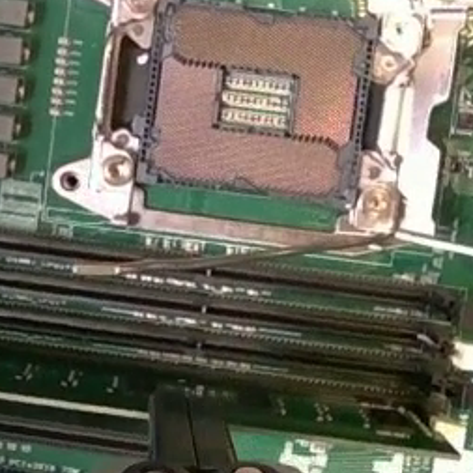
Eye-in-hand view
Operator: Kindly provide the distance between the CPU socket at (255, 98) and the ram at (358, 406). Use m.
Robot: 0.087 metres.
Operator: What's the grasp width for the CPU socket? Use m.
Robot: 0.057 metres.
